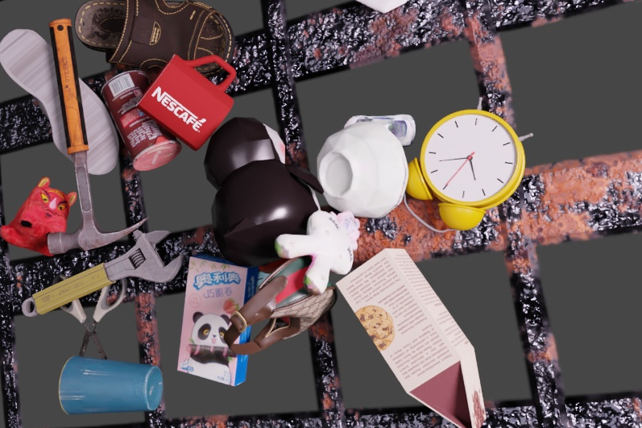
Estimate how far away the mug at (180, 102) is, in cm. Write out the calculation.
Endpoints: (221, 58), (166, 130)
Actual size ≈ 11.7 cm
Apparent size = √((221 − 166)² + (130 − 58)²) = 91 px
Focal length ≈ 740 px
Depth = focal length × actual size ÷ apparent size = 740 × 11.7 ÷ 91 = 95.1 cm
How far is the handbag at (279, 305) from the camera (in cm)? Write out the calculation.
Endpoints: (223, 339), (310, 264)
Actual size ≈ 13.3 cm
Apparent size = √((310 − 223)² + (339 − 264)²) = 115 px
Depth = focal length × actual size ÷ apparent size = 740 × 13.3 ÷ 115 = 85.6 cm
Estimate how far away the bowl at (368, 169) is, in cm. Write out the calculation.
Endpoints: (362, 122), (362, 217)
Actual size ≈ 11.1 cm
Apparent size = 217 − 122 = 95 px
Depth = focal length × actual size ÷ apparent size = 740 × 11.1 ÷ 95 = 86.5 cm
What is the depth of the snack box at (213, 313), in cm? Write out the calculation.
Endpoints: (223, 259), (208, 380)
Actual size ≈ 15.7 cm
Apparent size = √((223 − 208)² + (380 − 259)²) = 122 px
Depth = focal length × actual size ÷ apparent size = 740 × 15.7 ÷ 122 = 95.2 cm
